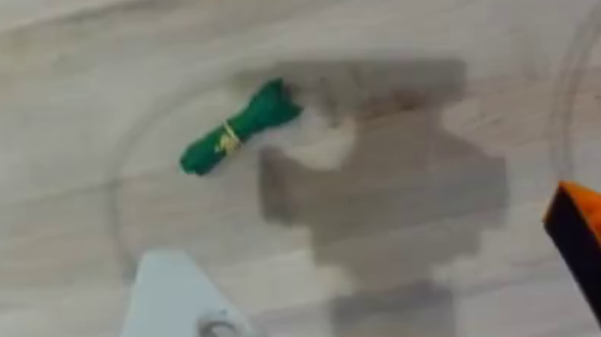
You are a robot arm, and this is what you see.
the surface at column 483, row 166 to the surface at column 308, row 209 straight line:
5.7 inches
spatial distance the surface at column 330, row 319 to the surface at column 489, row 224:
5.9 inches
depth of the surface at column 500, row 97:
17.6 inches
